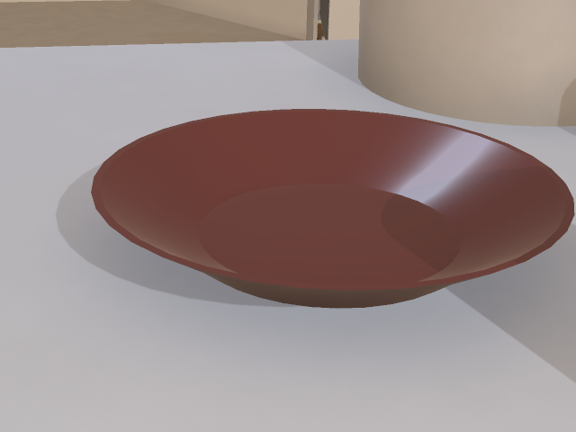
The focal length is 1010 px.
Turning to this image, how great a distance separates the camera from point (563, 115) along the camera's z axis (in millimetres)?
490

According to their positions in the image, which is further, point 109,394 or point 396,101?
point 396,101

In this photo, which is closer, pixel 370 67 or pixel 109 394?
pixel 109 394

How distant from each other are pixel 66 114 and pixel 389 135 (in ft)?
0.55

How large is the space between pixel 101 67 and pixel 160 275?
26.6 cm

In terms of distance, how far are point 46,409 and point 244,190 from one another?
0.496 feet

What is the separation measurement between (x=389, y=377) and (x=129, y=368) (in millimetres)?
73

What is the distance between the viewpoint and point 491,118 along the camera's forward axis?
49.2 cm

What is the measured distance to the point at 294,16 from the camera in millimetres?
4045

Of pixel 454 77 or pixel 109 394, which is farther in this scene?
pixel 454 77

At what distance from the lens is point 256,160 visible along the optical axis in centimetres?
40.7

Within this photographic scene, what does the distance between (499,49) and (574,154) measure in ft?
0.21

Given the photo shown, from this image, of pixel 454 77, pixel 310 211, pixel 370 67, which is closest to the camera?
pixel 310 211

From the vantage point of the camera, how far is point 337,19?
4.177ft

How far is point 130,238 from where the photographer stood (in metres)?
0.30

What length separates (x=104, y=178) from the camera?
350mm

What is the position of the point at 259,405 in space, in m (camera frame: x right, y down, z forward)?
(-0.008, 0.050, 0.267)

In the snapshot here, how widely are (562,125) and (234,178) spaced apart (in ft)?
0.60

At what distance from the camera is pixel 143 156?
379 mm

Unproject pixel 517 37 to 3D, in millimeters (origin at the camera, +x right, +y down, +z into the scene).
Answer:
(108, -84, 473)

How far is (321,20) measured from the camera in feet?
4.83

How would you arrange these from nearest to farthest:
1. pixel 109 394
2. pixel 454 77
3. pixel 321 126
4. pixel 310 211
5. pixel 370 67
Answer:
pixel 109 394, pixel 310 211, pixel 321 126, pixel 454 77, pixel 370 67

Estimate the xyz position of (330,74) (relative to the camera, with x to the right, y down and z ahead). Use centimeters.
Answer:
(2.4, -8.0, 56.9)
